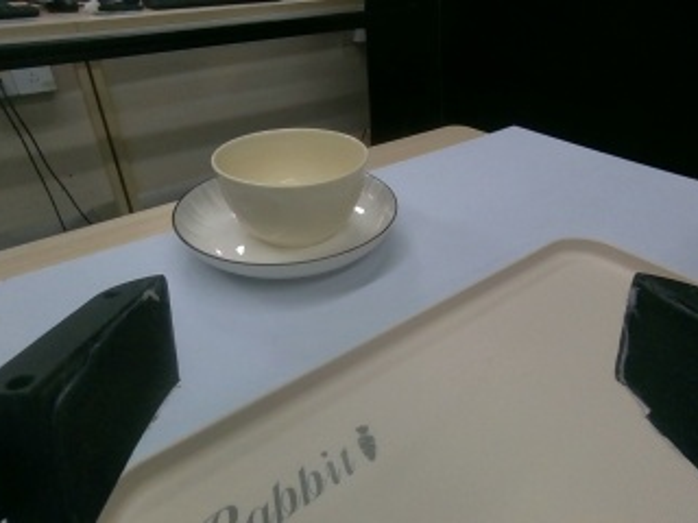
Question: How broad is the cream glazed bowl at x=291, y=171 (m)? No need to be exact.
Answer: 0.10m

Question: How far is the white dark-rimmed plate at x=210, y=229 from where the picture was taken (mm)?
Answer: 396mm

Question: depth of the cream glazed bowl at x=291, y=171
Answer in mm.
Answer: 421mm

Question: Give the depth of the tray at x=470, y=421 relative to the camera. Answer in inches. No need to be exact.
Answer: 10in

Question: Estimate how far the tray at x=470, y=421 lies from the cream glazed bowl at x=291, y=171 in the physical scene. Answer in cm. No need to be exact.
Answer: 27cm

